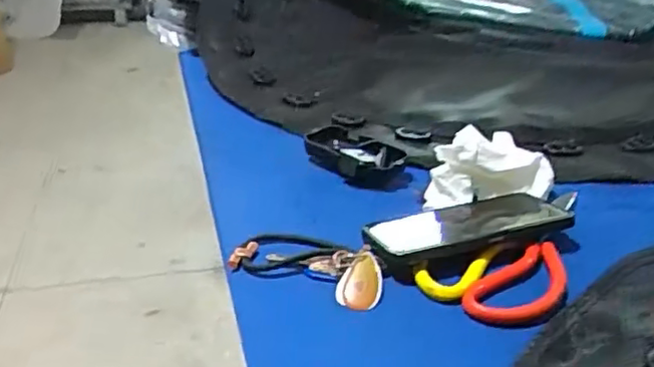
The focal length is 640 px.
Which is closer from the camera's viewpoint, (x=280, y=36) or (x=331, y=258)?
(x=331, y=258)

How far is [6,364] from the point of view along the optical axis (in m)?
1.422

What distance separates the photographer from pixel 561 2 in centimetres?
117.7

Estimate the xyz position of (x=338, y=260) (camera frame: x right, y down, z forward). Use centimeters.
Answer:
(0.9, 6.0, 50.1)

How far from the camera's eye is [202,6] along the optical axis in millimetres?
1174

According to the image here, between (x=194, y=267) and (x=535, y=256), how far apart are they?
134.7 centimetres

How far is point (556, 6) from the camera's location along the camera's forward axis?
117.9 centimetres

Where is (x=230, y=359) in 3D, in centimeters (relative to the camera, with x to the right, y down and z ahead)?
(-21.4, 39.0, 142.7)

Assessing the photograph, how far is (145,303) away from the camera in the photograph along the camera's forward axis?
5.234 feet

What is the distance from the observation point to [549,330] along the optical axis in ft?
1.453

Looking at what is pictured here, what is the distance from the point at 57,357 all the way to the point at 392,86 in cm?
103.1

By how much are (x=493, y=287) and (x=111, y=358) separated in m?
1.165

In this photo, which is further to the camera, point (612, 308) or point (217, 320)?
point (217, 320)

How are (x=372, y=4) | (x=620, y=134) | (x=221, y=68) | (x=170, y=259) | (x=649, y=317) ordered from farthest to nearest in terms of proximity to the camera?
(x=170, y=259) → (x=372, y=4) → (x=221, y=68) → (x=620, y=134) → (x=649, y=317)

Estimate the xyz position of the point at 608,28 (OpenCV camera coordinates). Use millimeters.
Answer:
(471, -260, 1080)

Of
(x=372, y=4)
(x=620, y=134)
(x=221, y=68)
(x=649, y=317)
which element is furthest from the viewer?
(x=372, y=4)

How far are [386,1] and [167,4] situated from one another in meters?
0.357

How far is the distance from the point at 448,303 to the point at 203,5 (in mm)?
875

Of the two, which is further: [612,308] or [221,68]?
[221,68]

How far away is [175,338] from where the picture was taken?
1497 millimetres

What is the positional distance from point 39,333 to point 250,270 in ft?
3.974

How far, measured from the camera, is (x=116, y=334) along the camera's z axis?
1502 millimetres

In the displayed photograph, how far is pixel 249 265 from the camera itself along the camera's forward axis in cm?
50.5
